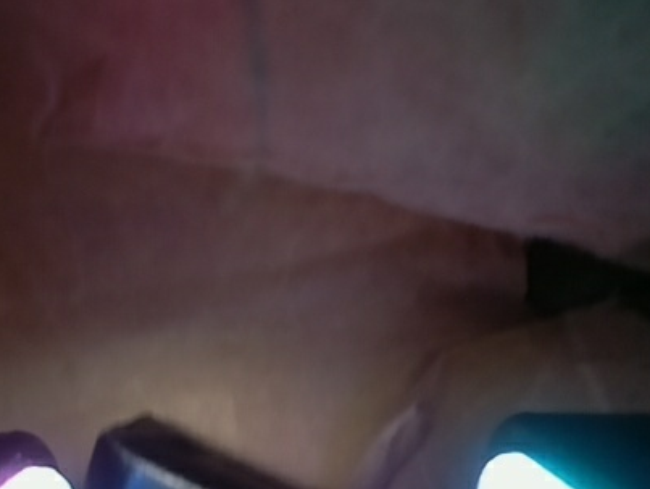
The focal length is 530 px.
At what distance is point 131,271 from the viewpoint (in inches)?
3.65

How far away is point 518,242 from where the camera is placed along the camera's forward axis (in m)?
0.10

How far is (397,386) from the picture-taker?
101mm

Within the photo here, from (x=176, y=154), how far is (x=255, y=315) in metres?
0.03

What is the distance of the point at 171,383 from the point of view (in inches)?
3.74

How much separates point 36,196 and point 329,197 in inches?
2.02

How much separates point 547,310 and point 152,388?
0.07 m

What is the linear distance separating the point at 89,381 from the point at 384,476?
5.7 cm

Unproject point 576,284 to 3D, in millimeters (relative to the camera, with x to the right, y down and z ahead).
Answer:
(45, 7, 101)

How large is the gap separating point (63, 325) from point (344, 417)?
0.06m

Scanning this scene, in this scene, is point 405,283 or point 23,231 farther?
point 405,283

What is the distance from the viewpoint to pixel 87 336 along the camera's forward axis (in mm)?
93

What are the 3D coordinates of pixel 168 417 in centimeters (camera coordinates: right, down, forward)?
(-2.8, 3.2, 9.3)

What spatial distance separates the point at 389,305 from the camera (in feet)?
0.34

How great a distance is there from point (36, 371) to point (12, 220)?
2.9 centimetres

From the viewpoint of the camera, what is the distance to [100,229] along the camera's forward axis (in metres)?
0.09

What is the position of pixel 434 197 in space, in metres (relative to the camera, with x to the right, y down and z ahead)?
(0.020, -0.008, 0.100)

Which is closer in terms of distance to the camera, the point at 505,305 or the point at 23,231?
the point at 23,231

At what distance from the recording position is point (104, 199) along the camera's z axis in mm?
86

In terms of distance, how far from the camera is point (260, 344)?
99mm
